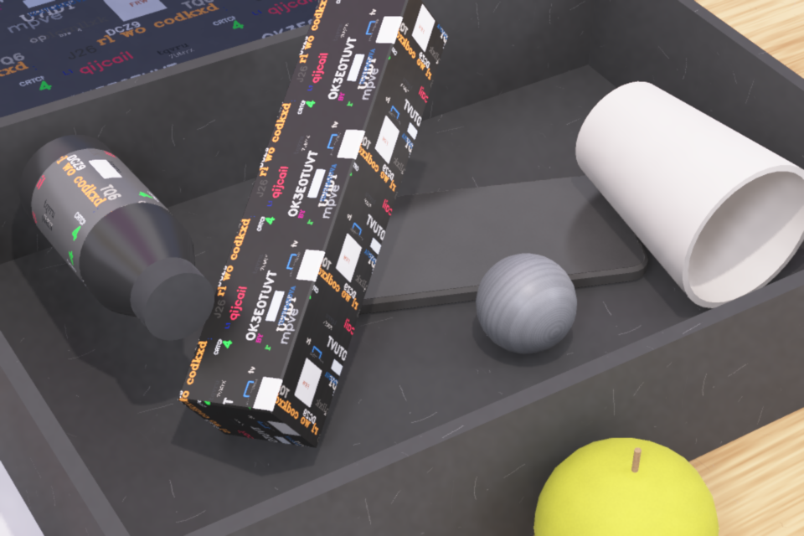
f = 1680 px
**Question:** Give me the range from the camera to the bottle near (x=116, y=235).
**Answer:** 0.663 m

**Question:** what's the real distance the cup near (x=685, y=183) to the box near (x=315, y=222)
**Answer:** 0.164 m

**Question:** Quick check: how far is the bottle near (x=116, y=235) from the ball near (x=526, y=303)?
**Answer:** 0.169 m

**Question:** Distance of the box near (x=315, y=222) from the lens?
**Answer:** 0.663 m

**Question:** The cup near (x=685, y=183) further away than the spot at (x=584, y=99)?
**Answer:** no

**Question:** depth from camera for the spot at (x=125, y=532)
**Answer:** 0.548 m

**Question:** At what distance from the camera does the ball near (x=526, y=303) appear?
**Answer:** 0.694 m

**Question:** please estimate depth for the spot at (x=203, y=253)
**Answer:** 0.771 m

